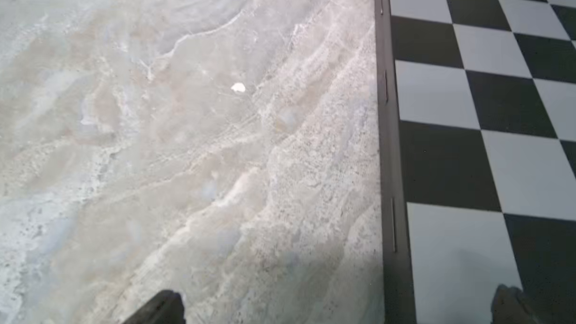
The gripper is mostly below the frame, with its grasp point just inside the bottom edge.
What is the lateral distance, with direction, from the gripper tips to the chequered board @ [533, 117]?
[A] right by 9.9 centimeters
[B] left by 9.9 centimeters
[A]
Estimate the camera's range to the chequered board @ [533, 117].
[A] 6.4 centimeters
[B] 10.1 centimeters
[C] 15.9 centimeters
[C]
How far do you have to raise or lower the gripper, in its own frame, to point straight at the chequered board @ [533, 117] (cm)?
up by 1.9 centimeters
